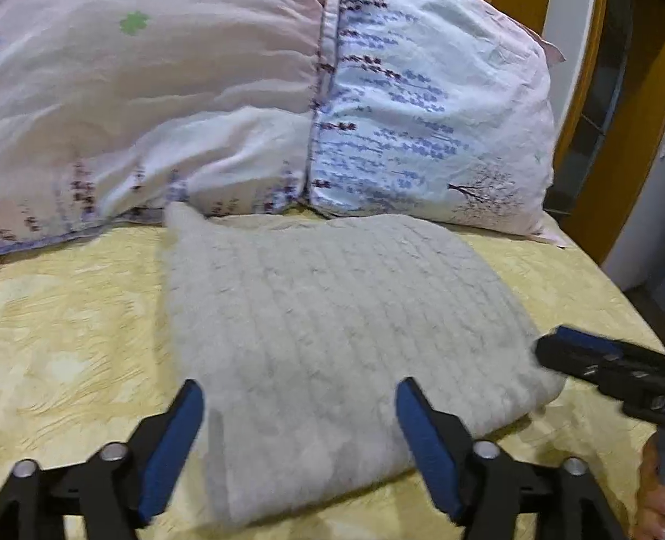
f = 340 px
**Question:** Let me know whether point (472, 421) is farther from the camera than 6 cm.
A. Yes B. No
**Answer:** A

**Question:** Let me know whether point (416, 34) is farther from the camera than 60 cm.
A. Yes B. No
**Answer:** B

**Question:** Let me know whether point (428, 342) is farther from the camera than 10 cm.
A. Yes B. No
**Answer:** A

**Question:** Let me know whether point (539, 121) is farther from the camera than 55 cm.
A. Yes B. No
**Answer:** B

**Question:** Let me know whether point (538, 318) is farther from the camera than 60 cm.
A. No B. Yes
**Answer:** A

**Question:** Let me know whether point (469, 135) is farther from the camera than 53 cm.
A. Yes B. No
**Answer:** B

